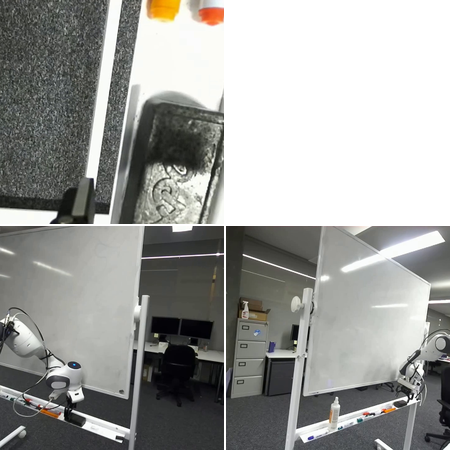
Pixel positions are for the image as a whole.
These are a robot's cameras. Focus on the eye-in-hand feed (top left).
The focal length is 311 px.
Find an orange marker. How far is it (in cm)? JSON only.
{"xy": [165, 4], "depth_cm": 17.7}
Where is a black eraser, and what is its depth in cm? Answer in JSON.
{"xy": [179, 181], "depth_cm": 18.5}
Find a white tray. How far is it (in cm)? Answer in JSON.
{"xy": [184, 65], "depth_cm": 19.6}
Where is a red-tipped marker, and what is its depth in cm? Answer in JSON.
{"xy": [215, 6], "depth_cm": 17.8}
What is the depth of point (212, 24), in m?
0.187
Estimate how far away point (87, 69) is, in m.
0.942
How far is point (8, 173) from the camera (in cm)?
96.1
